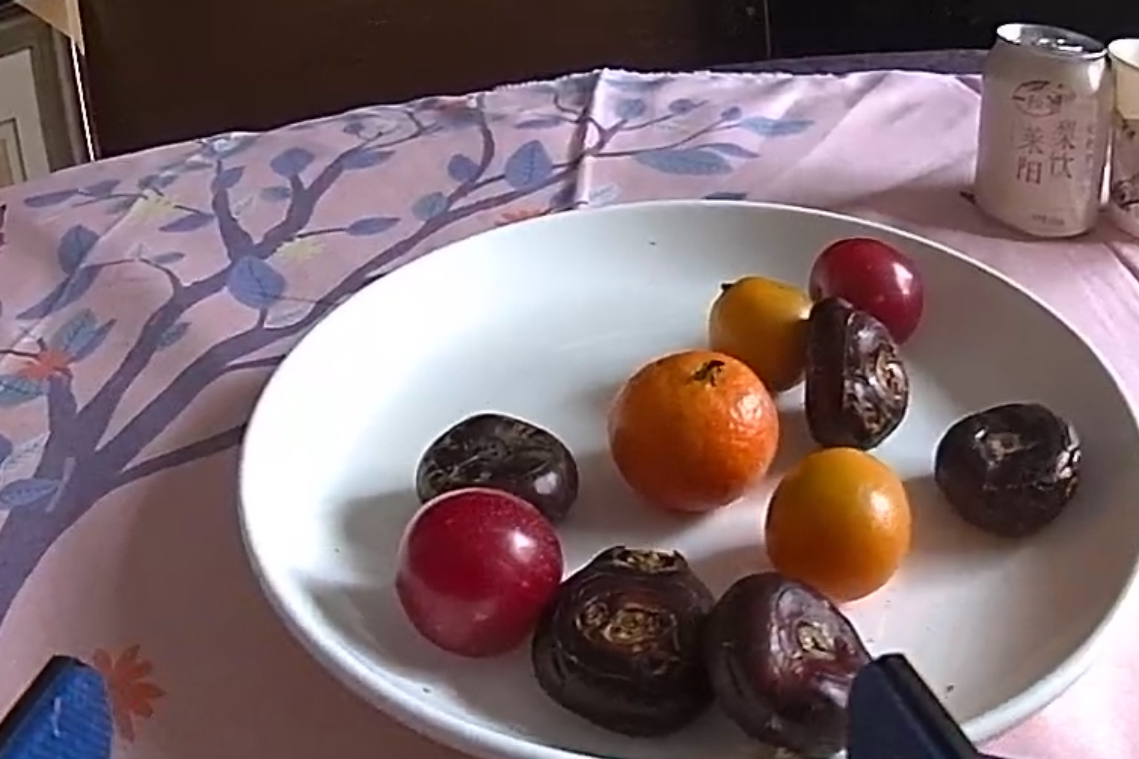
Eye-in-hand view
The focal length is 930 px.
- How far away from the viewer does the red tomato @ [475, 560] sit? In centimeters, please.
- roughly 20.1cm
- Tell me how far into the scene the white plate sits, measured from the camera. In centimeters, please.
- roughly 33.5cm
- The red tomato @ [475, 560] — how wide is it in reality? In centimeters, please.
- roughly 3.5cm
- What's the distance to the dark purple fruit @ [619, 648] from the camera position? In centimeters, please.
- roughly 18.7cm
